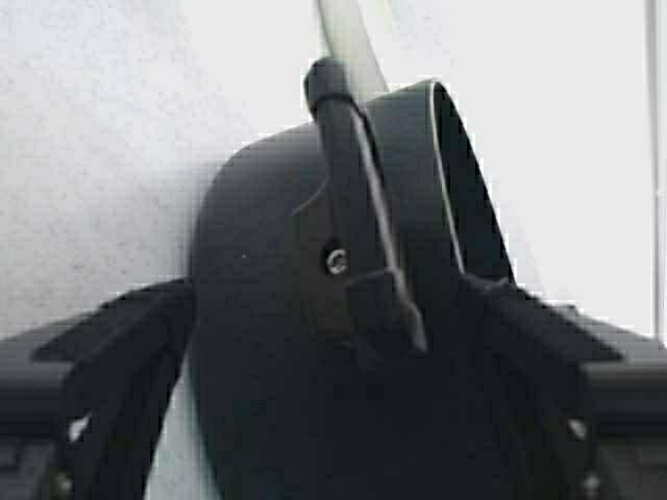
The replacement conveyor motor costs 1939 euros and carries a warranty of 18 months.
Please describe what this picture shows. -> The picture shows a close-up of a black, pot-like vessel with a screwed-on handle, positioned between two dark gripper fingers against a pale background.
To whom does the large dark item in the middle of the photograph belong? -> The photograph does not show this.
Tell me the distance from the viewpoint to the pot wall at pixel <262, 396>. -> Approx. 25 centimetres
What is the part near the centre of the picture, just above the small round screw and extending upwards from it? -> It is a black handle.
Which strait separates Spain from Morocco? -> The Strait of Gibraltar.
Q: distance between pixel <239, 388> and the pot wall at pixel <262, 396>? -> Approx. 1 centimetre
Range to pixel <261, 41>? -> Approx. 45 centimetres
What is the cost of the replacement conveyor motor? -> The replacement conveyor motor costs 1939 euros.
